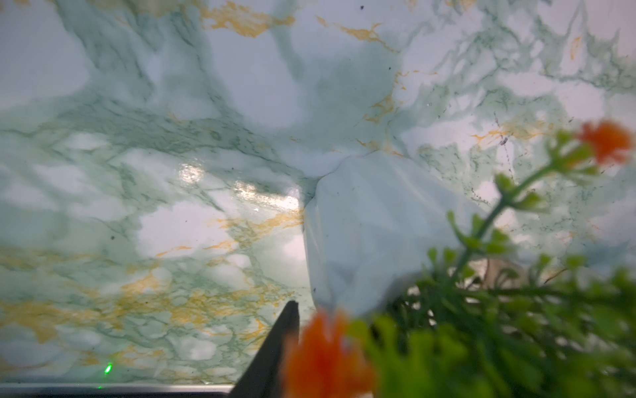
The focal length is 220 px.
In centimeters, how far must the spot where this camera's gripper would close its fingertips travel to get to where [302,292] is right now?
7.6

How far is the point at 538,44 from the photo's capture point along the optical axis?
129 millimetres

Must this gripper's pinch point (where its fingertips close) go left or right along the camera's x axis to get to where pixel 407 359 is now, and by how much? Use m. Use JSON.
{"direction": "right", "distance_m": 0.017}

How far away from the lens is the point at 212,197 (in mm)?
123

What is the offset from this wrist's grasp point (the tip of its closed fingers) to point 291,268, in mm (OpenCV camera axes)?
(-26, 2, 60)

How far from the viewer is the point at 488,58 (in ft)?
0.413

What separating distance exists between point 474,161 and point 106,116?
0.680 feet

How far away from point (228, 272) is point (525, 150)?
0.726 ft

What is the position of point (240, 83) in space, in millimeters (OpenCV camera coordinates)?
(-41, -46, 104)

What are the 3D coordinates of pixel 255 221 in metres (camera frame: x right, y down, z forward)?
(-0.044, 0.019, 0.134)

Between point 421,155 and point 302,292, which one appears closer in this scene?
point 421,155

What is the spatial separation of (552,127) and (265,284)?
0.227m

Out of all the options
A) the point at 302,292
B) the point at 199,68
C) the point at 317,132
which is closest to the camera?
the point at 199,68

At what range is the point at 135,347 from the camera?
0.504 feet

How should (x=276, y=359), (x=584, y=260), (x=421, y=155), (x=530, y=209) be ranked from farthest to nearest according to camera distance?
(x=584, y=260), (x=530, y=209), (x=421, y=155), (x=276, y=359)

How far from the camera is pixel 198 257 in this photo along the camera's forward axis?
0.136 meters

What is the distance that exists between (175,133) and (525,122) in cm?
21.1

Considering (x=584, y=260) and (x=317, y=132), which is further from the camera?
(x=584, y=260)

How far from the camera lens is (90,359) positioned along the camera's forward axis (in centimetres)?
15.0

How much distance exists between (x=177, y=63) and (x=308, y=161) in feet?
0.237

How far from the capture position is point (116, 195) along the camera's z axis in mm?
112

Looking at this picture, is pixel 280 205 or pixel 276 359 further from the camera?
pixel 280 205

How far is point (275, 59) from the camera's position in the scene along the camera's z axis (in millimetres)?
103

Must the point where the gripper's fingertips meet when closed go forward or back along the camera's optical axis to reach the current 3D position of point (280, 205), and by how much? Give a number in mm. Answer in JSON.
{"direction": "forward", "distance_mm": 39}

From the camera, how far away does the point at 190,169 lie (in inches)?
4.51

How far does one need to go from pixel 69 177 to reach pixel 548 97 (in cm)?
27.5

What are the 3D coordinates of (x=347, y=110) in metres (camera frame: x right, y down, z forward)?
(0.011, -0.039, 0.120)
